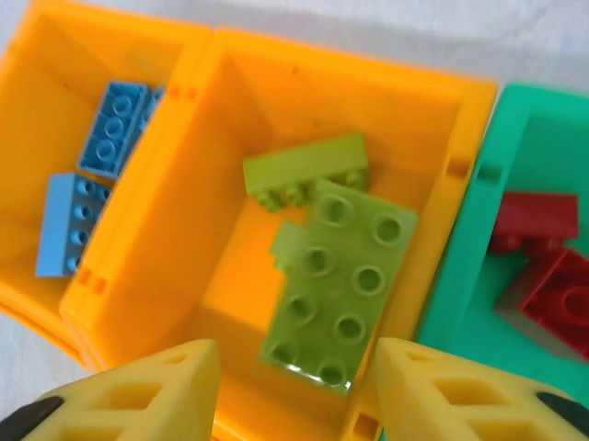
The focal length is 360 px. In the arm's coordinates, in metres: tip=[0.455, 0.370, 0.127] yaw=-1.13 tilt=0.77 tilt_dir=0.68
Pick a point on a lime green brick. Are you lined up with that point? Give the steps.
Lime green brick: pixel (344, 264)
Where the gripper would land if lowered vertically: (310, 352)
Offset right in the picture ≈ 0.012 m
Offset up in the picture ≈ 0.026 m
Picture right, in the arm's axes = (cos(yaw), sin(yaw)) = (cos(-1.13), sin(-1.13)) = (0.427, -0.904)
Picture up, in the arm's axes = (-sin(yaw), cos(yaw)) = (0.904, 0.427)
Move = offset right * picture right + offset up * picture up = 0.012 * (0.427, -0.904) + 0.026 * (0.904, 0.427) = (0.029, 0.000) m
Target = tip + move = (0.455, 0.370) + (0.029, 0.000) = (0.484, 0.370) m
Length of the move = sqrt(0.029^2 + 0.000^2) = 0.029 m
Lined up (within 0.02 m)? 0.029 >= 0.02, so no
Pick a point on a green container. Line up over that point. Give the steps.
Green container: pixel (535, 151)
Where the gripper would land if lowered vertically: (310, 352)
Offset right in the picture ≈ 0.084 m
Offset up in the picture ≈ 0.070 m
Picture right, in the arm's axes = (cos(yaw), sin(yaw)) = (cos(-1.13), sin(-1.13)) = (0.427, -0.904)
Picture up, in the arm's axes = (-sin(yaw), cos(yaw)) = (0.904, 0.427)
Move = offset right * picture right + offset up * picture up = 0.084 * (0.427, -0.904) + 0.070 * (0.904, 0.427) = (0.099, -0.046) m
Target = tip + move = (0.455, 0.370) + (0.099, -0.046) = (0.554, 0.324) m
Length of the move = sqrt(0.099^2 + (-0.046)^2) = 0.109 m
Already lined up (within 0.02 m)? 0.109 >= 0.02, so no
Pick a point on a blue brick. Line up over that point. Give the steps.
Blue brick: pixel (75, 201)
Where the gripper would land if lowered vertically: (310, 352)
Offset right in the picture ≈ -0.154 m
Offset up in the picture ≈ 0.082 m
Picture right, in the arm's axes = (cos(yaw), sin(yaw)) = (cos(-1.13), sin(-1.13)) = (0.427, -0.904)
Picture up, in the arm's axes = (-sin(yaw), cos(yaw)) = (0.904, 0.427)
Move = offset right * picture right + offset up * picture up = -0.154 * (0.427, -0.904) + 0.082 * (0.904, 0.427) = (0.008, 0.174) m
Target = tip + move = (0.455, 0.370) + (0.008, 0.174) = (0.463, 0.544) m
Length of the move = sqrt(0.008^2 + 0.174^2) = 0.174 m
Already lined up (within 0.02 m)? 0.174 >= 0.02, so no
